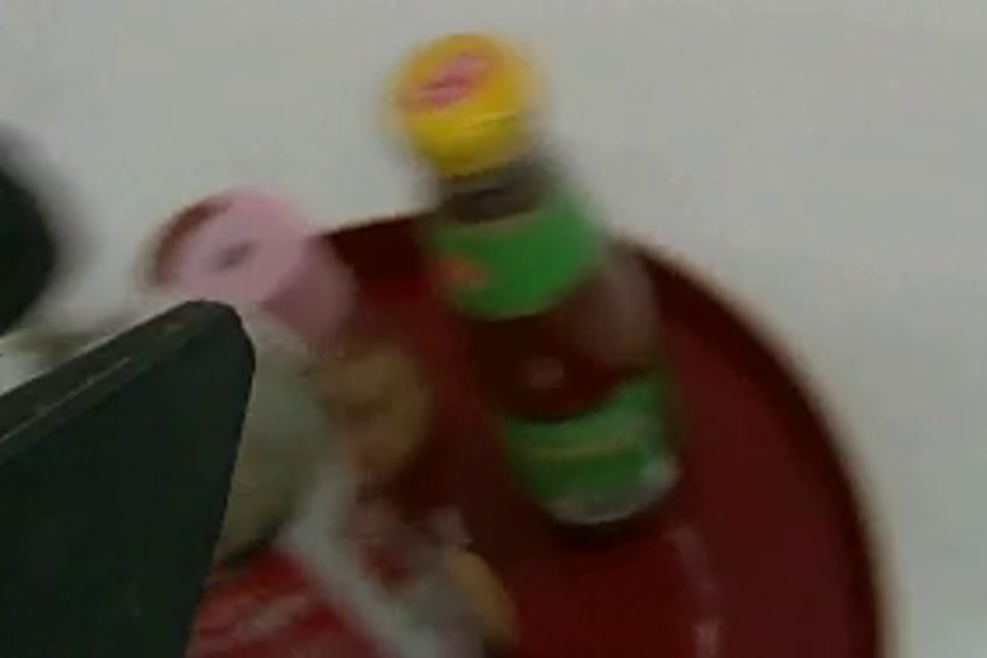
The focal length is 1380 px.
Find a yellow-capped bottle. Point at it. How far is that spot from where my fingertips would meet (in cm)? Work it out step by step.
Where the fingertips would meet: pixel (635, 324), depth ≈ 14.9 cm
Yellow-capped bottle: pixel (547, 292), depth ≈ 33.2 cm
Ahead = object depth - fingertip depth = 33.2 - 14.9 = 18.3 cm
Right of the fingertips ≈ -2.7 cm
Down from the fingertips ≈ 1.6 cm
Straight-line distance = sqrt(ahead^2 + right^2 + down^2) = sqrt(18.3^2 + (-2.7)^2 + 1.6^2) = 18.6 cm
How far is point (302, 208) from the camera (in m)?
0.536
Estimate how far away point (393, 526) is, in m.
0.337
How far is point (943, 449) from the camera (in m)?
0.436
